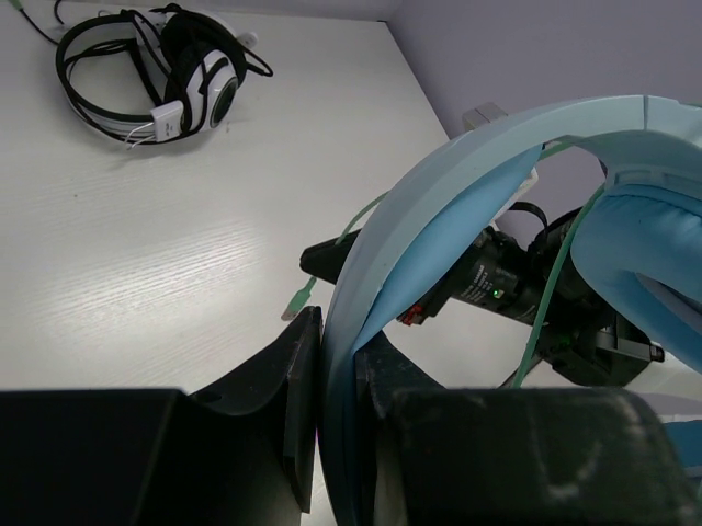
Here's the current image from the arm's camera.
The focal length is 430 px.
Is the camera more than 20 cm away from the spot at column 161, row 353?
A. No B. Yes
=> B
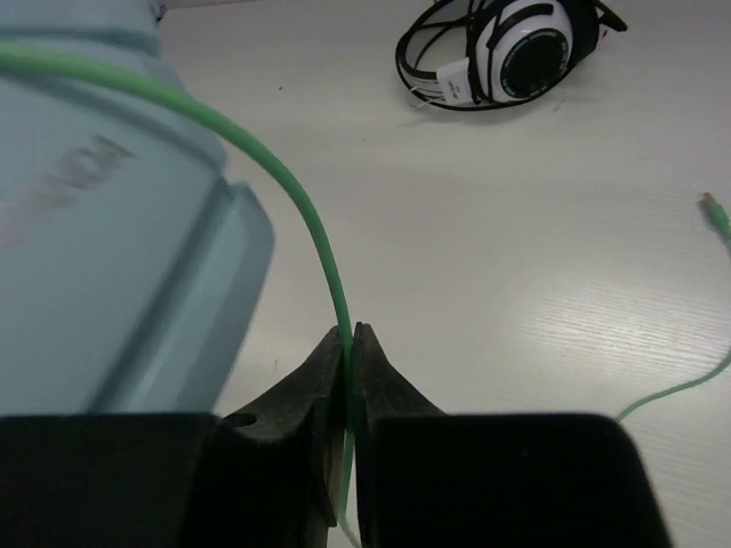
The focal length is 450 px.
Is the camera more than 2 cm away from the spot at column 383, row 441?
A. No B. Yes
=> B
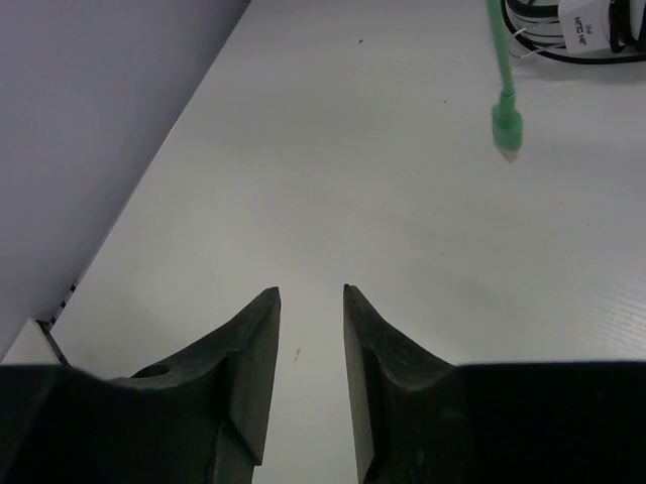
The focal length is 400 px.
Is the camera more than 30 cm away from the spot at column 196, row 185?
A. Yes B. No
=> A
